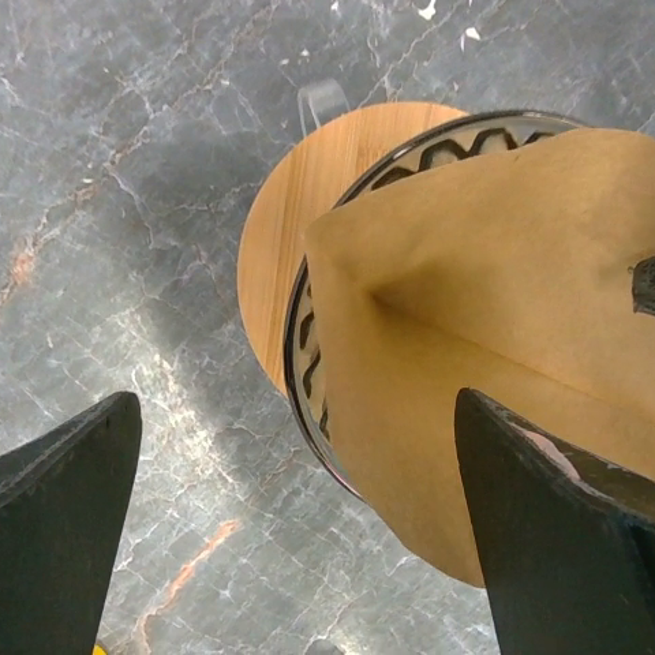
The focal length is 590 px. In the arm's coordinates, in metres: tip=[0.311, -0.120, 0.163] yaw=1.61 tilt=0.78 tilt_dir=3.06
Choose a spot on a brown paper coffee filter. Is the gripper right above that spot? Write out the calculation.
Brown paper coffee filter: at (617, 374)
Spot straight below the gripper: (294, 403)
Offset right in the picture ≈ 0.080 m
Offset up in the picture ≈ 0.007 m
Picture right, in the arm's axes = (cos(yaw), sin(yaw)) = (cos(1.61), sin(1.61)) = (-0.039, 0.999)
Picture up, in the arm's axes = (-sin(yaw), cos(yaw)) = (-0.999, -0.039)
Move = offset right × picture right + offset up × picture up = 0.080 × (-0.039, 0.999) + 0.007 × (-0.999, -0.039) = (-0.010, 0.080) m
New position = tip + move = (0.311, -0.120) + (-0.010, 0.080) = (0.301, -0.040) m
Distance to move = √((-0.010)² + 0.080²) = 0.081 m
Lined up (within 0.02 m)? 0.081 ≥ 0.02, so no
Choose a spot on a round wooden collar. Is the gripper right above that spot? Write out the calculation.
Round wooden collar: at (355, 139)
Spot straight below the gripper: (294, 403)
Offset right in the picture ≈ 0.027 m
Offset up in the picture ≈ 0.077 m
Picture right, in the arm's axes = (cos(yaw), sin(yaw)) = (cos(1.61), sin(1.61)) = (-0.039, 0.999)
Picture up, in the arm's axes = (-sin(yaw), cos(yaw)) = (-0.999, -0.039)
Move = offset right × picture right + offset up × picture up = 0.027 × (-0.039, 0.999) + 0.077 × (-0.999, -0.039) = (-0.078, 0.024) m
New position = tip + move = (0.311, -0.120) + (-0.078, 0.024) = (0.233, -0.096) m
Distance to move = √((-0.078)² + 0.024²) = 0.082 m
Lined up (within 0.02 m)? 0.082 ≥ 0.02, so no
